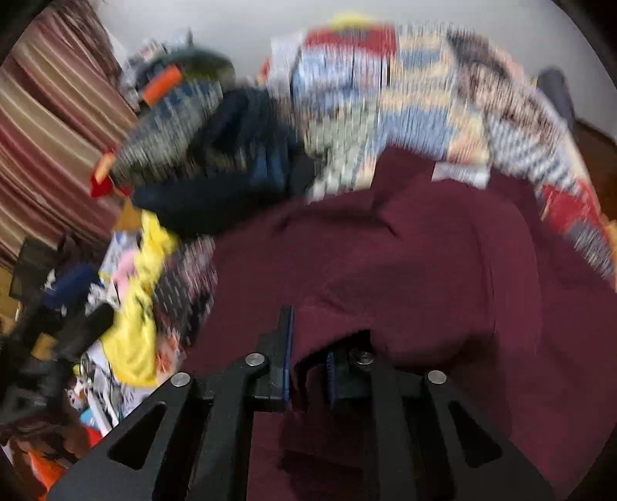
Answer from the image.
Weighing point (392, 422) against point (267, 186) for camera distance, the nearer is point (392, 422).
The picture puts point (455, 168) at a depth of 7.9 inches.
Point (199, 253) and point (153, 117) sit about 8.9 inches from each other.
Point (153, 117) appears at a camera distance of 10.2 inches.
